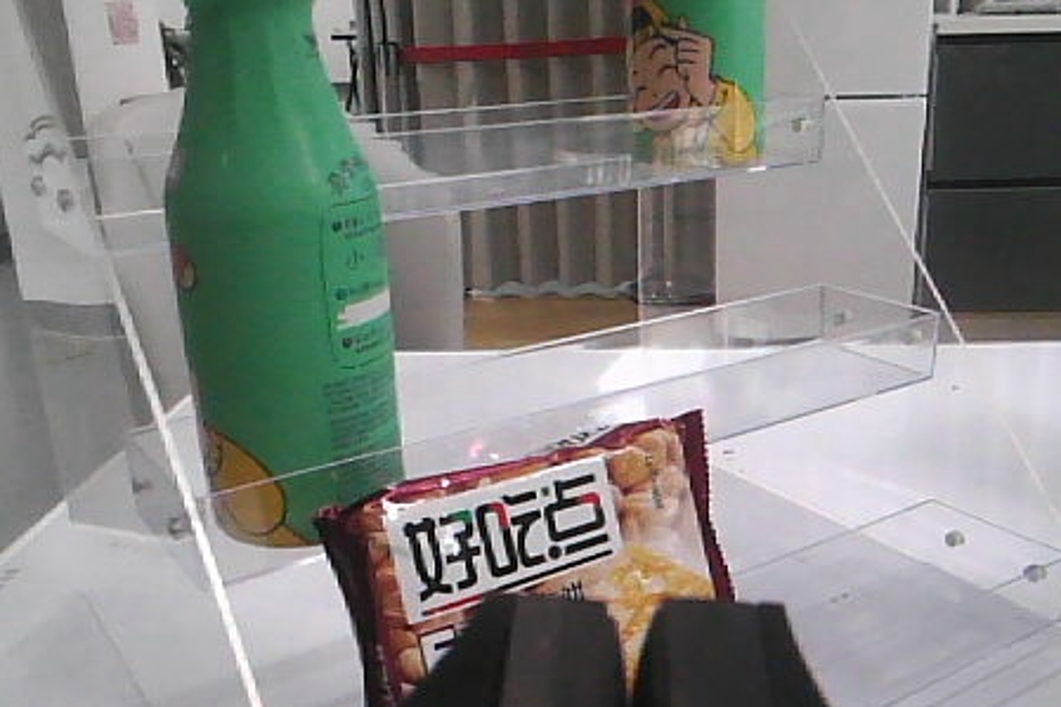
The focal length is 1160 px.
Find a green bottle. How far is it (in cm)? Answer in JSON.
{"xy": [272, 209], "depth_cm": 34.6}
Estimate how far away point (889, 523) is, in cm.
62.2
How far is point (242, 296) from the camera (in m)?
0.353
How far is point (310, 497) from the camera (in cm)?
37.1
